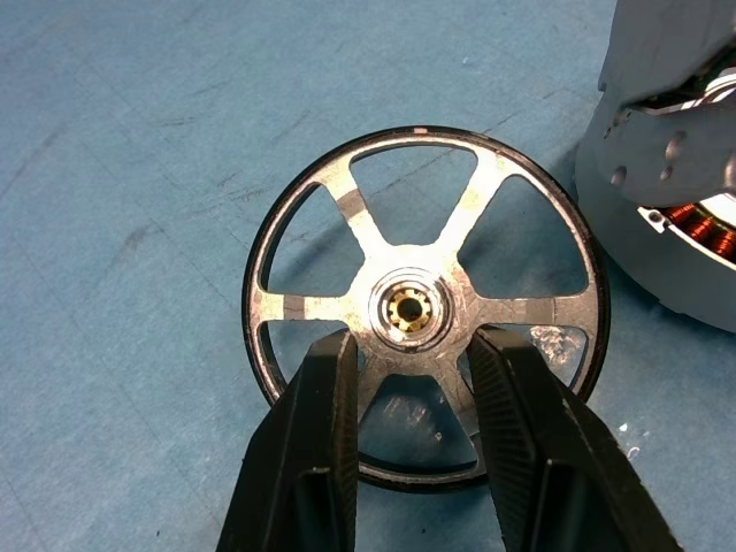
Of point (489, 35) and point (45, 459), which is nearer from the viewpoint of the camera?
point (45, 459)

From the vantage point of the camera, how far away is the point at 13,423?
15.5 centimetres

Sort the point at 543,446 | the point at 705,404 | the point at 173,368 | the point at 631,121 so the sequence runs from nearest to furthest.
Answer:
1. the point at 543,446
2. the point at 631,121
3. the point at 705,404
4. the point at 173,368

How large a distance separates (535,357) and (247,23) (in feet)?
0.724

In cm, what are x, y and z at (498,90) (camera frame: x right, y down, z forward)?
(5.2, -8.1, 18.5)

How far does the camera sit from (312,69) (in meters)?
0.200

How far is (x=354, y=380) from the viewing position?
0.087 m

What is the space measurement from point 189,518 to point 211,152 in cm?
13.9

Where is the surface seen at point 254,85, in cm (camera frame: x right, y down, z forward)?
(-5.3, -9.1, 20.2)

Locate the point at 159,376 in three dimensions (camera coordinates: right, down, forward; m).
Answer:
(-0.074, 0.031, 0.157)

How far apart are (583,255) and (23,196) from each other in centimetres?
22.4

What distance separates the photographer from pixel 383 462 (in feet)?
0.347

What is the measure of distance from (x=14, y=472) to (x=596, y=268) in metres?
0.187

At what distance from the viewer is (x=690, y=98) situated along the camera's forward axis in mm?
76

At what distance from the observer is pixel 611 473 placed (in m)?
0.060

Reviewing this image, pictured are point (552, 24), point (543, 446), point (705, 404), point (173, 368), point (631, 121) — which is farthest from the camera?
point (552, 24)

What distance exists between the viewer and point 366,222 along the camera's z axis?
10.2 cm

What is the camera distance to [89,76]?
0.731ft

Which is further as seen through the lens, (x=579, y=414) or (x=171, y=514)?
(x=171, y=514)

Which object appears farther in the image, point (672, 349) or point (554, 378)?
point (672, 349)

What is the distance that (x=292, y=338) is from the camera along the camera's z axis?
137mm

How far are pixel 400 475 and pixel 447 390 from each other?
0.073 feet

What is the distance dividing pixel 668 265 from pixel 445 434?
0.243 ft
